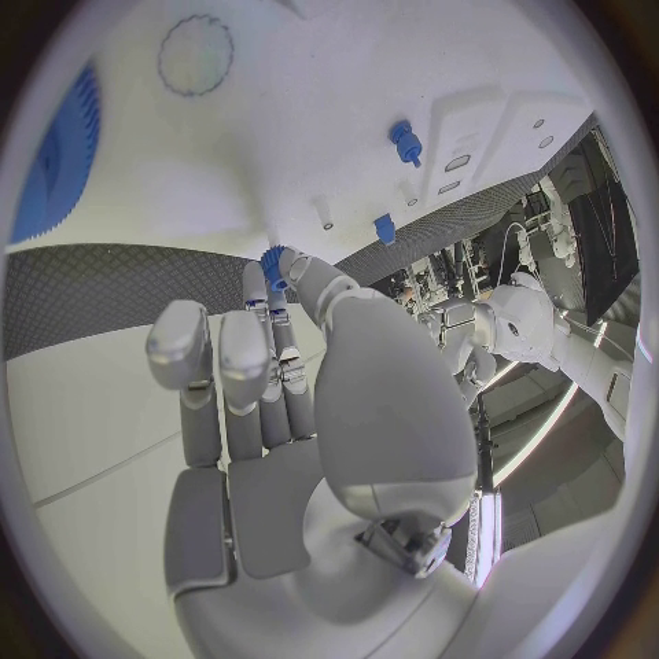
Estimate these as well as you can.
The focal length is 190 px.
Operator: What's the depth to point (299,122)? Roughly is fine.
Robot: Approximately 60 millimetres.
Operator: What is the depth value of point (251,147)? Roughly is fine.
Robot: Approximately 63 millimetres.
Operator: Quick one: depth of point (312,153)? Roughly is fine.
Robot: Approximately 79 millimetres.
Operator: depth of point (467,256)
Roughly is fine.
Robot: Approximately 3369 millimetres.
Operator: please estimate depth for point (187,253)
Roughly is fine.
Robot: Approximately 104 millimetres.
Operator: How far is it from point (251,147) over to point (467,256)? Roughly is fine.
Robot: Approximately 4877 millimetres.
Operator: I'm wondering how far point (312,153) is from point (299,122). Roughly is fine.
Robot: Approximately 19 millimetres.
